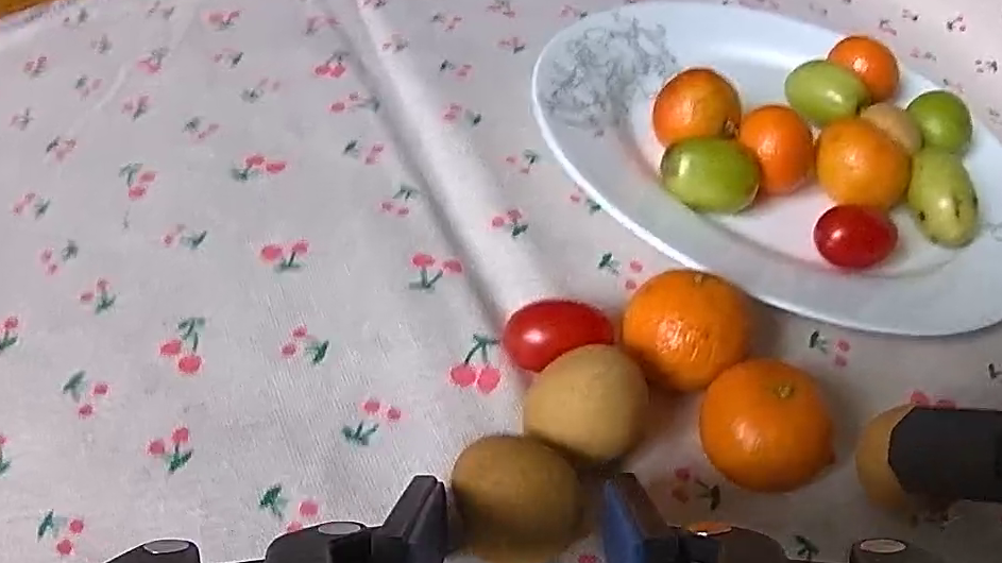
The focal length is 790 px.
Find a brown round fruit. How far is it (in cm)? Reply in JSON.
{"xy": [516, 500], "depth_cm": 15.4}
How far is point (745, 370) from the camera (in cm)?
18.3
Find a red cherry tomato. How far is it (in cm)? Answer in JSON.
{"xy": [855, 236], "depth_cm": 23.0}
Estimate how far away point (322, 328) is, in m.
0.206
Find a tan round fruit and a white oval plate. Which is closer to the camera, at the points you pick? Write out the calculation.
Tan round fruit: pixel (588, 405), depth ≈ 17.1 cm
White oval plate: pixel (603, 69), depth ≈ 29.7 cm
Depths: 17.1 < 29.7
Closer to the camera: tan round fruit
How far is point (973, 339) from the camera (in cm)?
23.0
